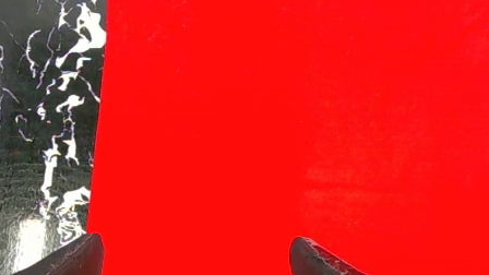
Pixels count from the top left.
### Is the red cloth @ column 329, row 85 less than 17 cm from the gripper's fingertips?
Options: No | Yes
No

